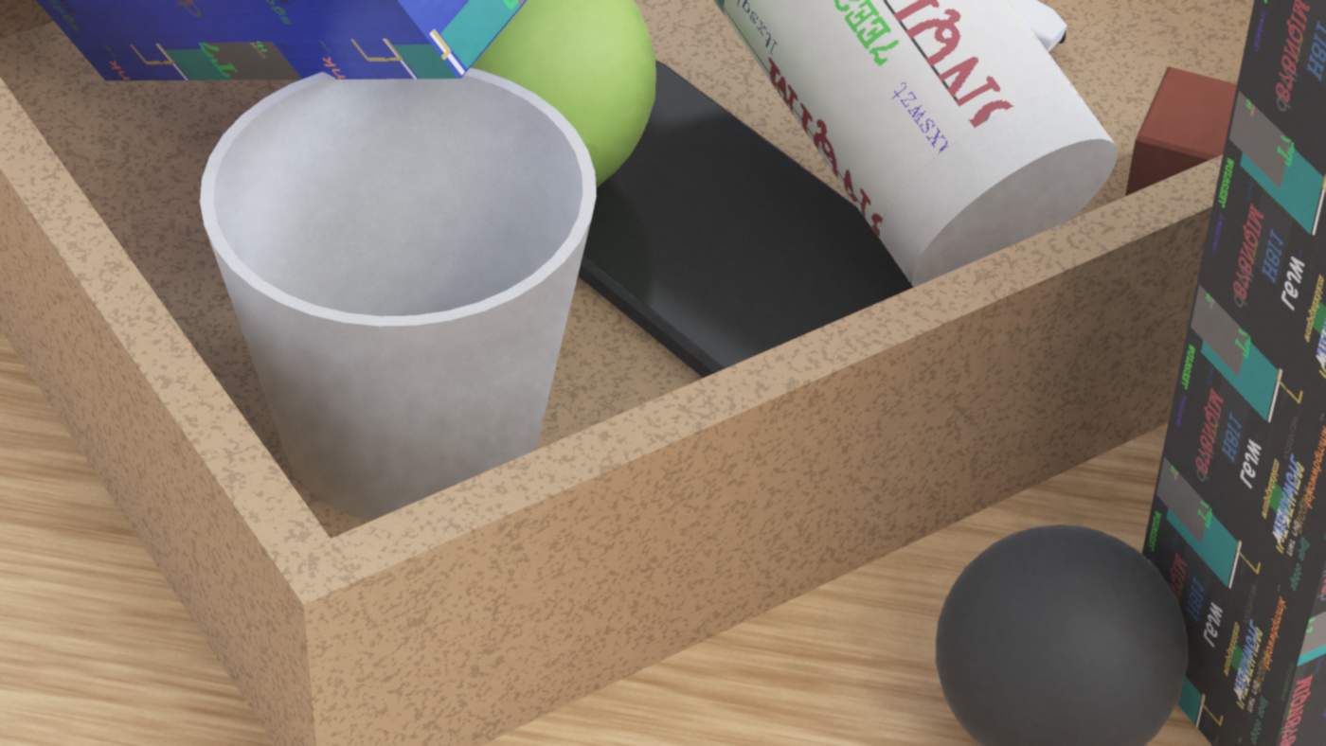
Of the two, the cup @ [401, 243] and the ball @ [1061, 642], which one is farther back?
[1] the ball [2] the cup
-> 2
Of the two, pixel [175, 108] and pixel [717, 407], which one is farther back?
[1] pixel [175, 108] [2] pixel [717, 407]
-> 1
Of the two, pixel [1244, 183] and pixel [567, 100], which one is farther back?
[1] pixel [1244, 183] [2] pixel [567, 100]
-> 2
Of the two, pixel [19, 12] and pixel [1253, 222], which one is farther back?
[1] pixel [1253, 222] [2] pixel [19, 12]
-> 2
